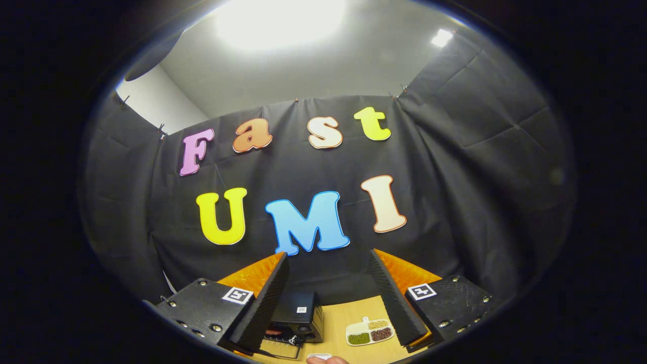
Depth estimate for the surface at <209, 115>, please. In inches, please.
65.6 in
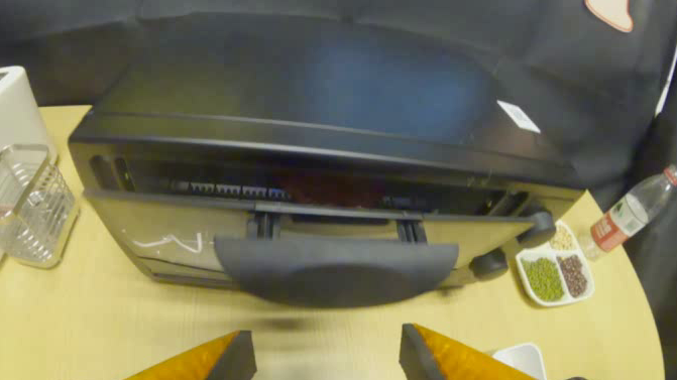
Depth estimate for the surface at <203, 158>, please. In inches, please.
4.9 in
